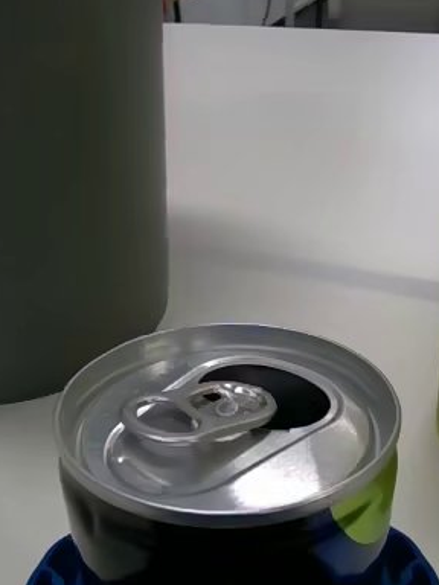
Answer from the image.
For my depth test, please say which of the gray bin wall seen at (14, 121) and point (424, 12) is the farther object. point (424, 12)
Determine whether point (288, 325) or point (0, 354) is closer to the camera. point (0, 354)
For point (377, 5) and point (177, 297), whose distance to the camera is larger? point (377, 5)
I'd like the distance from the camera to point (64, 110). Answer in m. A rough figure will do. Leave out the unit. 0.22
